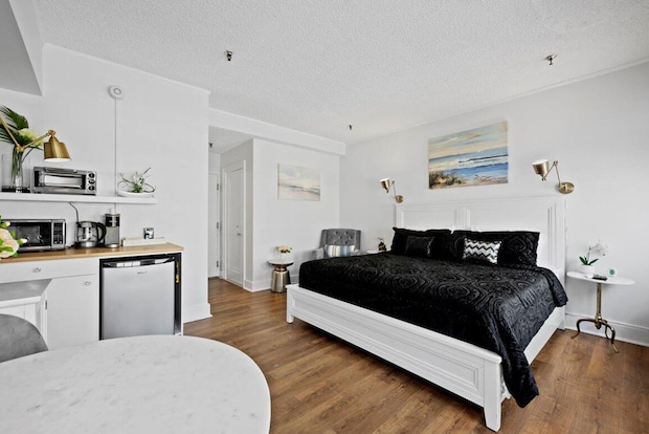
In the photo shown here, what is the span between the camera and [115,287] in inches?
93.0

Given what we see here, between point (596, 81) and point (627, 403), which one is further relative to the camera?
point (596, 81)

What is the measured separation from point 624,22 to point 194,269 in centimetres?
455

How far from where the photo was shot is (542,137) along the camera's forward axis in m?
3.35

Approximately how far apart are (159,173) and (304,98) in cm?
191

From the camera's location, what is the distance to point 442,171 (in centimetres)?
423

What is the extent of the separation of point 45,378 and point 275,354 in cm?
196

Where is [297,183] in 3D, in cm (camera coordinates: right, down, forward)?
(-49, -60, 518)

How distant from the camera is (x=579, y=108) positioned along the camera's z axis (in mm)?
3102

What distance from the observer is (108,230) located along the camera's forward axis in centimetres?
271

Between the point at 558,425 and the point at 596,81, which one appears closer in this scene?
the point at 558,425

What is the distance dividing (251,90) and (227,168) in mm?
2265

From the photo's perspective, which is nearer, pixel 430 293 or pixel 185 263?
pixel 430 293

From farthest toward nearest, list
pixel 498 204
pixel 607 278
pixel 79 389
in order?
pixel 498 204 → pixel 607 278 → pixel 79 389

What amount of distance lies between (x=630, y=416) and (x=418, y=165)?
3.50m

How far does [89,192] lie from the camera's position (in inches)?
103

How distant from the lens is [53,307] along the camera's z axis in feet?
6.96

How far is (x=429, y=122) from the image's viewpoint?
439cm

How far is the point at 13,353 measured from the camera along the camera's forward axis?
96 centimetres

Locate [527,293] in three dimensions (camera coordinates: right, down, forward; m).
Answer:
(1.53, 0.57, 2.16)

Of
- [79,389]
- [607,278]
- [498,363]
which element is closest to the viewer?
[79,389]

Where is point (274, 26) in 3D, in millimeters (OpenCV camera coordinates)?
(-395, -1511, 2263)

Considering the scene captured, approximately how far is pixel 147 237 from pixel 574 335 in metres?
4.54
